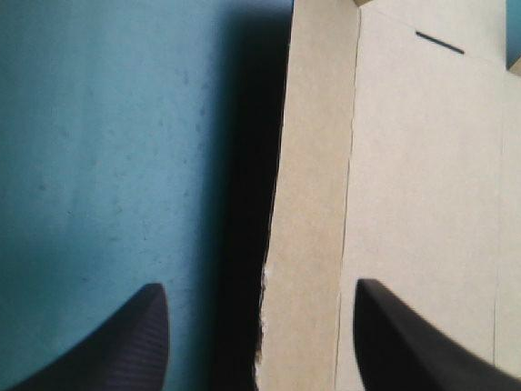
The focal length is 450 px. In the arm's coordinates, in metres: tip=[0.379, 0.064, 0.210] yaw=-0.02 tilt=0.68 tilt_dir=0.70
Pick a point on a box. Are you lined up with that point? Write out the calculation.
Box: at (414, 184)
Going straight down, the gripper lands at: (127, 274)
Gap right in the picture ≈ 0.214 m
Gap up in the picture ≈ 0.052 m
Picture right, in the arm's axes = (cos(yaw), sin(yaw)) = (cos(-0.02), sin(-0.02)) = (1.000, -0.020)
Picture up, in the arm's axes = (-sin(yaw), cos(yaw)) = (0.020, 1.000)
Move = gap right × picture right + gap up × picture up = 0.214 × (1.000, -0.020) + 0.052 × (0.020, 1.000) = (0.215, 0.048) m
Goal = tip + move = (0.379, 0.064) + (0.215, 0.048) = (0.594, 0.112) m
Length of the move = √(0.215² + 0.048²) = 0.220 m
Lined up (within 0.02 m)? 0.220 ≥ 0.02, so no
